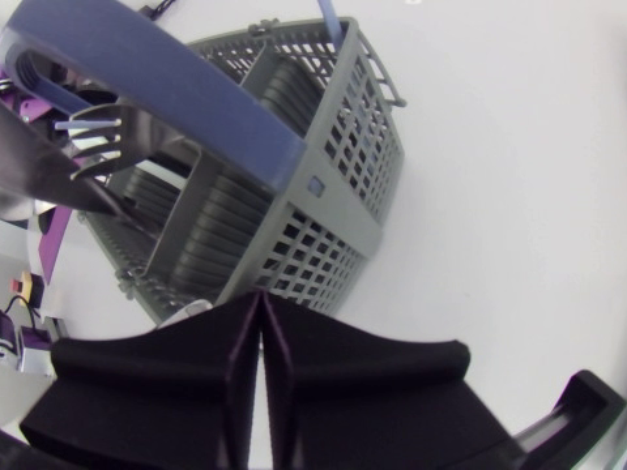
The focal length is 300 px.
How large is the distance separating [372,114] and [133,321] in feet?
1.065

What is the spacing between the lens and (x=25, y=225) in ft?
5.733

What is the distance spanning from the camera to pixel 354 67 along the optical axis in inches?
4.62

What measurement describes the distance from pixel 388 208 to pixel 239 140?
0.442ft

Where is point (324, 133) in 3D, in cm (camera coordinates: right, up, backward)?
(0.5, 3.7, -10.6)

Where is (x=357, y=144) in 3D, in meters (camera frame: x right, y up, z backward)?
(0.022, 0.043, -0.137)

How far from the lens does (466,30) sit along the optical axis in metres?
0.199

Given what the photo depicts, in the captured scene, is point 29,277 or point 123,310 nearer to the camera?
point 123,310

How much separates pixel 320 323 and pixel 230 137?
56 mm

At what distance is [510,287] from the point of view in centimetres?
15.0

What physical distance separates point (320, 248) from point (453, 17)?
10.42 inches

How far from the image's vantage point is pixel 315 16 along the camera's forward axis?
292 millimetres

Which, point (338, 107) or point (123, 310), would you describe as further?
point (123, 310)

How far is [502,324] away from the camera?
0.480 feet

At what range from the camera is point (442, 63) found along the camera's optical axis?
0.204 meters

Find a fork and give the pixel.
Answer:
(101, 131)

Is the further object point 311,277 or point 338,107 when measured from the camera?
point 311,277

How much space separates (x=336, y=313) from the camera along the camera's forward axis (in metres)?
0.194
